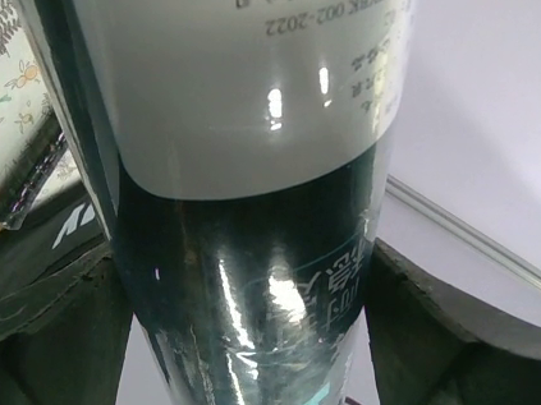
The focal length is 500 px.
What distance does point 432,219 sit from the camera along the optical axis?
1081mm

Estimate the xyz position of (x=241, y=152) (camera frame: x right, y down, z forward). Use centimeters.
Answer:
(-0.4, -0.8, 7.5)

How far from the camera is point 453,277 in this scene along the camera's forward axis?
1.045 metres

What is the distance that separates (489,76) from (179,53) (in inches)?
31.12

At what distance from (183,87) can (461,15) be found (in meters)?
0.740

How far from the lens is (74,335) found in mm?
92

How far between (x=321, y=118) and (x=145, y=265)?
4.7cm

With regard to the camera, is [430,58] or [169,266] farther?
[430,58]

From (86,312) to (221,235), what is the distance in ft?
0.112

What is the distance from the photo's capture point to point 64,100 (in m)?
0.077

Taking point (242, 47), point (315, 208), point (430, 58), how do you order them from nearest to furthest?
1. point (242, 47)
2. point (315, 208)
3. point (430, 58)

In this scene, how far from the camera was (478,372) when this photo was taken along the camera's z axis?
0.230 feet

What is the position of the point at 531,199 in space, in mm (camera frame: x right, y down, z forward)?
(466, -5, 904)

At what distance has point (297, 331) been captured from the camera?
11.1cm

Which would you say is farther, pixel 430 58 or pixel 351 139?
pixel 430 58

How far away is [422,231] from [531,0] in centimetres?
54.8

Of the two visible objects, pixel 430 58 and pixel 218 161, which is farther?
pixel 430 58

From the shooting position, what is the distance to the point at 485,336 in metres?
0.076

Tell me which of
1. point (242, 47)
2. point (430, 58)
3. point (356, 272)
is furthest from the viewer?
point (430, 58)

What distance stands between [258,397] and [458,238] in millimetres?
1032

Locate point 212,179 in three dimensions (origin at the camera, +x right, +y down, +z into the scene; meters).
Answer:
(-0.009, -0.004, 0.078)

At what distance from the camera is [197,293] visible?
0.322ft

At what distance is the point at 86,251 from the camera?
0.629m
